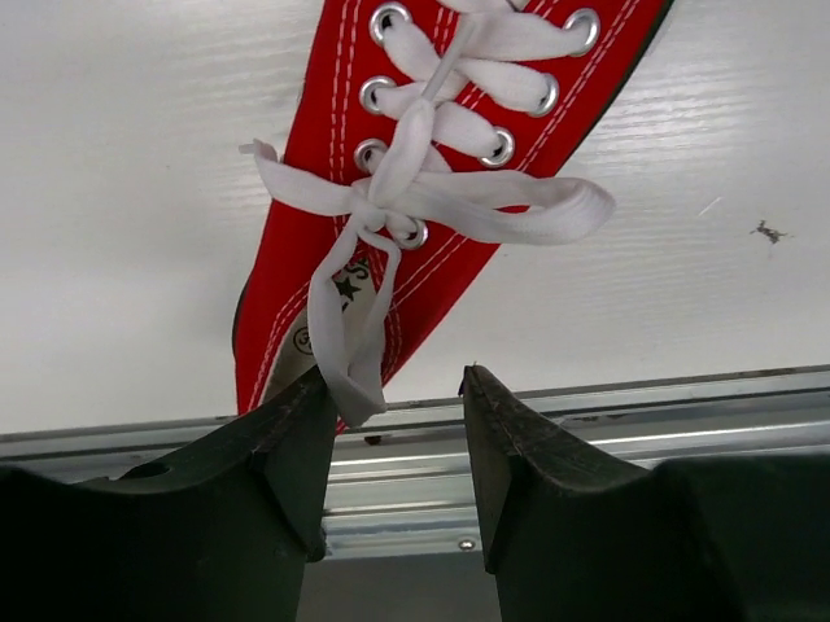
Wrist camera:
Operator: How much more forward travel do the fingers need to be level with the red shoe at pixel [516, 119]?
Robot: approximately 4.2cm
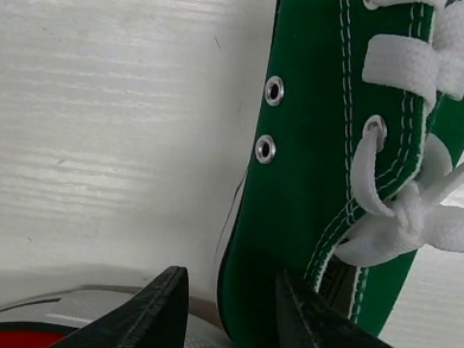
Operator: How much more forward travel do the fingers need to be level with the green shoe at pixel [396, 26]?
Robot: approximately 1.9cm
